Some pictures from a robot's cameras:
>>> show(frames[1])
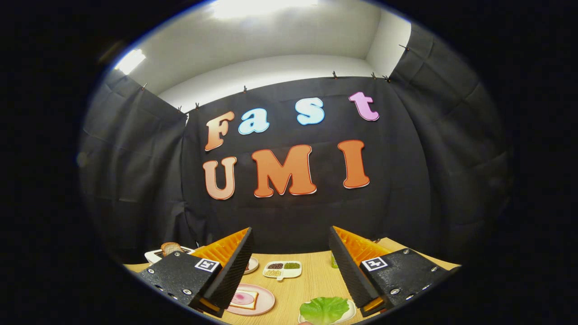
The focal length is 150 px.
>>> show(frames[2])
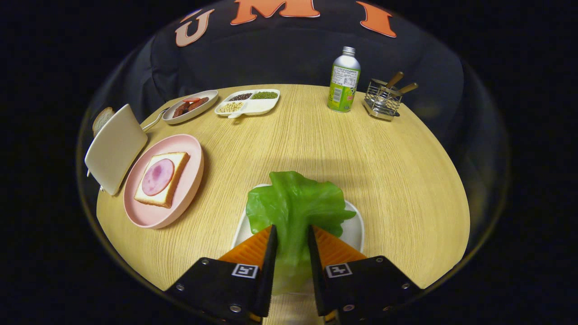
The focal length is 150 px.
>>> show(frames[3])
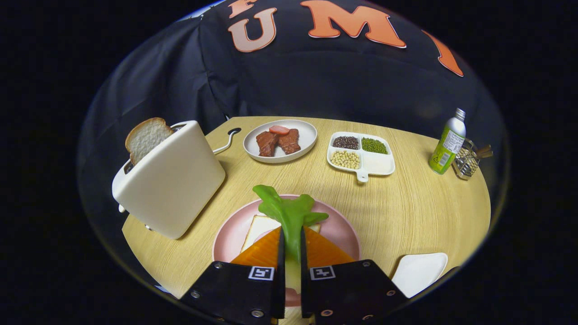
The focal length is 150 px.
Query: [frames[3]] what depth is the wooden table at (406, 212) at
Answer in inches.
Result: 7.8 in or so.
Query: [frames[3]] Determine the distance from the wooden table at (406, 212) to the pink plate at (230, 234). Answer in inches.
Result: I get 11.9 in.
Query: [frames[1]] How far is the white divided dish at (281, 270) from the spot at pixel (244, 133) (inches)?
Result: Just about 40.2 in.
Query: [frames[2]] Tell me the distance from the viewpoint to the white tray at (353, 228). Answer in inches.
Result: Depth: 6.1 in.
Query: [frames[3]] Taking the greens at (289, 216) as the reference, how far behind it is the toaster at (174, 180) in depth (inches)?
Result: My estimate is 1.1 in.
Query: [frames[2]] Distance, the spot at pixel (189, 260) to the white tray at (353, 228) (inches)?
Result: approx 8.8 in
